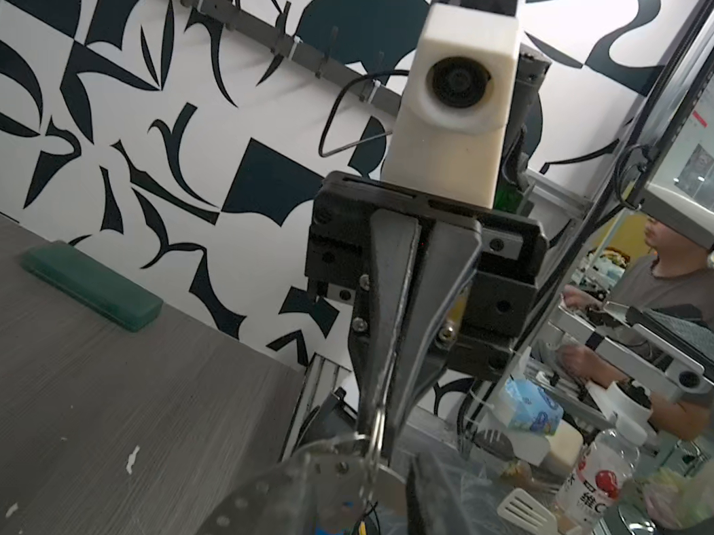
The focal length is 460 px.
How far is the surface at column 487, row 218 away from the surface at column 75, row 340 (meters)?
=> Around 0.608 m
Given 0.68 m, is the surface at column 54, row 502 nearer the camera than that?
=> Yes
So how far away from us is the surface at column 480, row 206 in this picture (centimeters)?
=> Around 19.7 cm
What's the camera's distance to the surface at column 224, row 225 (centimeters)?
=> Around 79.9 cm
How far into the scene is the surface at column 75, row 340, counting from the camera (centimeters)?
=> Around 61.3 cm
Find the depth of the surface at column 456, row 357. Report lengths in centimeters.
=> Around 20.7 cm
